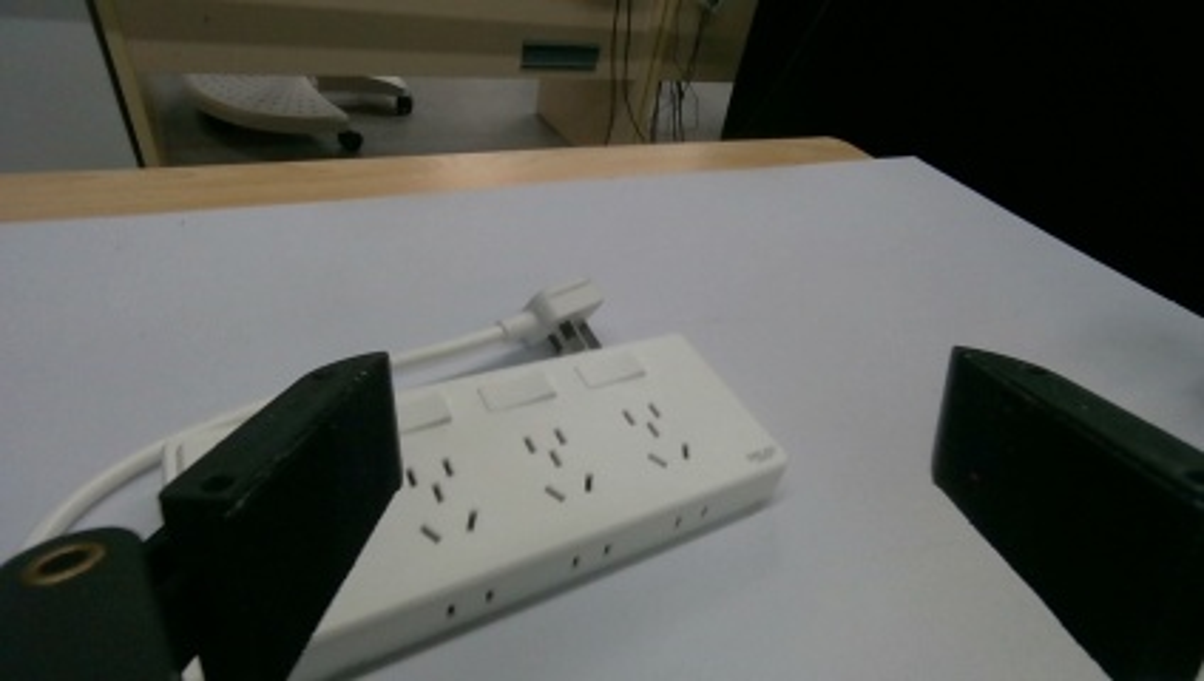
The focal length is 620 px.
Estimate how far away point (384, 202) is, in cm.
39.0
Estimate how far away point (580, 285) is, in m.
0.299
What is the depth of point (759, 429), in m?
0.262
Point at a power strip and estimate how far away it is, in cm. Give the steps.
Pixel: (583, 455)
Endpoints: (466, 378), (549, 589)
Size in pixels = sqrt((549 - 466)^2 + (589 - 378)^2) = 227 px
Actual size: about 8.7 cm
Depth = focal length * actual size / size in pixels = 620 * 8.7 / 227 = 23.8 cm
